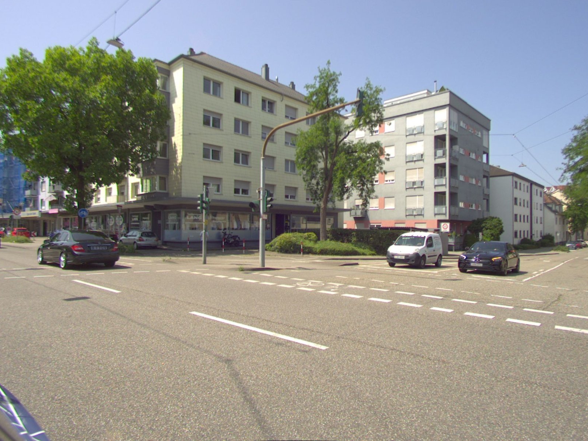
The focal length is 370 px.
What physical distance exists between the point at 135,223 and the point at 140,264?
1864cm

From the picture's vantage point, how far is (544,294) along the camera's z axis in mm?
10626

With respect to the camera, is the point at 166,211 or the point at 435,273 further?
the point at 166,211

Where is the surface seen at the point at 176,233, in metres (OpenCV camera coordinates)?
(-9.84, 1.09, 30.77)

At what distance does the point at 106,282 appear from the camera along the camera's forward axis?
1171 cm

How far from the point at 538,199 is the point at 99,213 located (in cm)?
8036

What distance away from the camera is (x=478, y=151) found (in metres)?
55.7

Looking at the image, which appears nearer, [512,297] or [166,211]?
[512,297]

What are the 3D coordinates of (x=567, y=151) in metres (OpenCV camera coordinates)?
(28.73, -7.02, 38.09)

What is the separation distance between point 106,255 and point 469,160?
2055 inches

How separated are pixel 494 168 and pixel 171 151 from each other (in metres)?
54.6

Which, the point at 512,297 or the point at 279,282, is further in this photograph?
the point at 279,282

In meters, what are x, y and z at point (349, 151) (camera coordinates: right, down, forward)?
(4.46, -5.31, 29.17)

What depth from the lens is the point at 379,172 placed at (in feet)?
91.3

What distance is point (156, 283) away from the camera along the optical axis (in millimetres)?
11574

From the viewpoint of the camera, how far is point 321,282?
12272mm

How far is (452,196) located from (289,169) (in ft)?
78.0

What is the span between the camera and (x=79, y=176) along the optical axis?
85.7 feet

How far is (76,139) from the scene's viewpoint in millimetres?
25732

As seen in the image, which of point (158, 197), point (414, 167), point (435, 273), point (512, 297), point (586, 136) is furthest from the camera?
point (414, 167)

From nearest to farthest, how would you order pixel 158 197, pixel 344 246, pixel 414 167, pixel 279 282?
pixel 279 282
pixel 158 197
pixel 344 246
pixel 414 167

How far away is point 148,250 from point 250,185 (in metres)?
11.4

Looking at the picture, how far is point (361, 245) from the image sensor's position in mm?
32619
